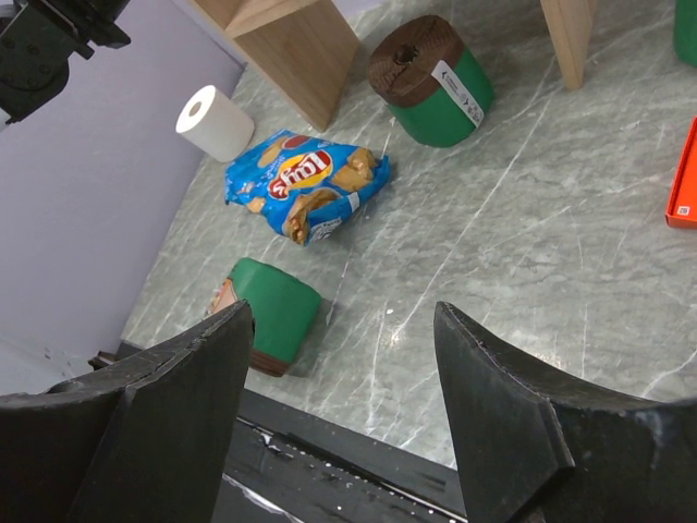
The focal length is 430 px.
1. In a horizontally flipped copy of this photo, which side would the green roll at x=437, y=89 be on compared with the white paper towel roll at x=211, y=120, left or right?
Left
2. If the two were slid sideways, each keeping its distance from the camera, until they overlapped in the picture, which of the white paper towel roll at x=211, y=120 or the green roll at x=437, y=89 would be partly hidden?
The white paper towel roll
3. To push the white paper towel roll at x=211, y=120 toward the green roll at x=437, y=89, should I put my hand on the right or left side of the white paper towel roll at x=211, y=120, as seen from the camera?
Left
4. A robot ignoring depth compares the image sizes of the green roll at x=437, y=89 and the white paper towel roll at x=211, y=120. Would it overestimate or underestimate the true size of the green roll at x=437, y=89 relative to the white paper towel roll at x=211, y=120?
Overestimate
